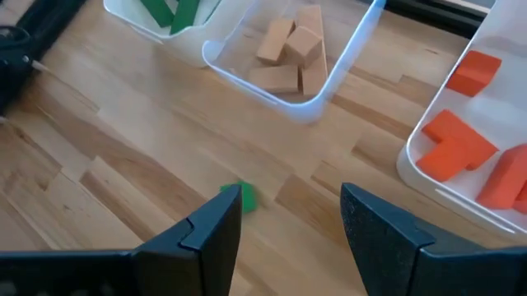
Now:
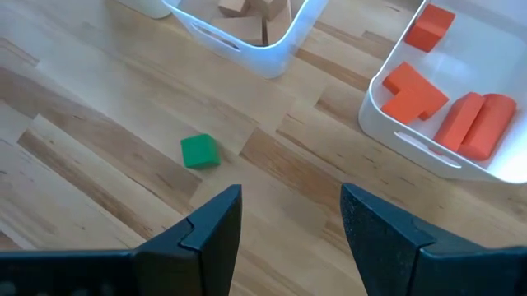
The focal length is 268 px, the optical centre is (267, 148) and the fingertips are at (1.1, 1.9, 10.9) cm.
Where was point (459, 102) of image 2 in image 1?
[511, 153]
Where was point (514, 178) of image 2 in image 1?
out of view
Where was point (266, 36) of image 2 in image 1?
[301, 85]
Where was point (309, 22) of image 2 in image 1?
[344, 69]
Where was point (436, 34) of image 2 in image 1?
[480, 81]
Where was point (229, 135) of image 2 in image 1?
[265, 180]
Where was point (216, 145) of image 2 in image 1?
[254, 190]
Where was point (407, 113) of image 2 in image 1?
[450, 165]
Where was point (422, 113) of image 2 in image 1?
[468, 165]
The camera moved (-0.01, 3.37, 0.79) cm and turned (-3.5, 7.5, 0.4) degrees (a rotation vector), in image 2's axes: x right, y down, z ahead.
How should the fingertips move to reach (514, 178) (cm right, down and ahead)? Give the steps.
Match in image 1: out of view, so can't triangulate
Depth ≈ 19.7 cm
Right of the camera ≈ 18.3 cm
Down from the camera ≈ 2.3 cm
From the fingertips = (right, down, depth) - fingertips = (18.3, 2.3, 19.7) - (1.1, 1.9, 10.9) = (17.2, 0.4, 8.8) cm
Between the fingers? no
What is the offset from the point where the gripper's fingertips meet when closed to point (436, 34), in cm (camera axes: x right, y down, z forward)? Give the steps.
Match in image 1: (480, 81)
Lens distortion: small
Without the rotation = (480, 81) rotated by (3.5, -7.5, -0.4) degrees = (430, 69)
Disparity in y = 69 - 34 = 35 px
Pixels from centre = 69 - 148 = -79 px
Depth = (focal length · move down - pixels from centre · move ahead) / disparity = (268 · 3.37 - (-79) · 0.79) / 35 = (903.16 - (-62.41)) / 35 = 965.57 / 35 = 27.6 cm
Right of the camera ≈ 17.5 cm
Down from the camera ≈ -12.0 cm
From the fingertips = (right, down, depth) - fingertips = (17.5, -12.0, 27.6) - (1.1, 1.9, 10.9) = (16.4, -13.9, 16.7) cm
Between the fingers? no
